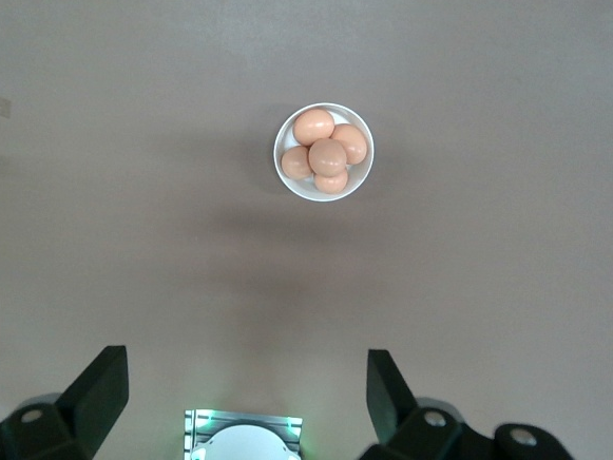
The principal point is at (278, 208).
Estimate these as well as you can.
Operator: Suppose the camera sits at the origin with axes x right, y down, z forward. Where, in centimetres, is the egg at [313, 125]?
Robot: [4.2, -9.7, 47.7]
